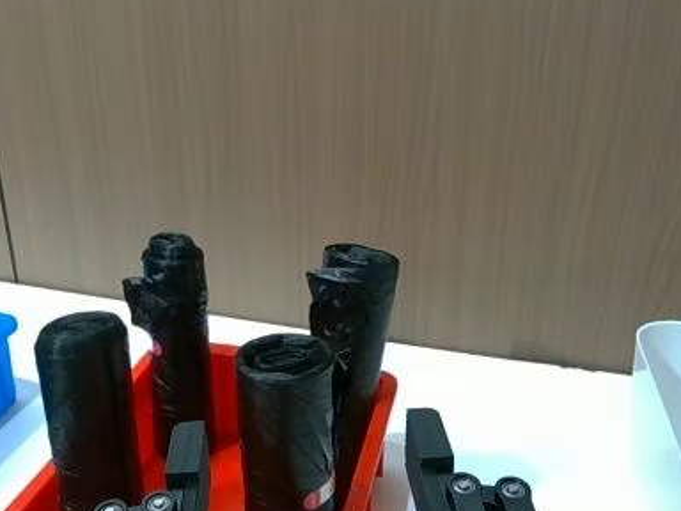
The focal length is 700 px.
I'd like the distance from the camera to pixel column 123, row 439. 35.0 cm
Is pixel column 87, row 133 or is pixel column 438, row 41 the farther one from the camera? Pixel column 87, row 133
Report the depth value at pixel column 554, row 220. 55.8 cm
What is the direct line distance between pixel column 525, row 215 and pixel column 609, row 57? 13.3 cm
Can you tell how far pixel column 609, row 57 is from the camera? 49.7 cm
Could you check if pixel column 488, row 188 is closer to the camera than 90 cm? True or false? True
